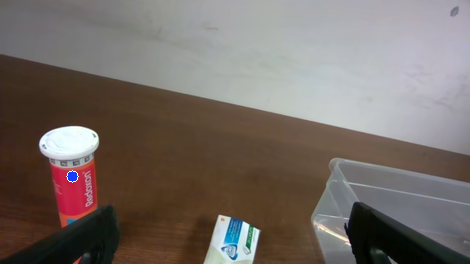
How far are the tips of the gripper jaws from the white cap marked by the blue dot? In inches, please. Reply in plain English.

I estimate 5.1in.

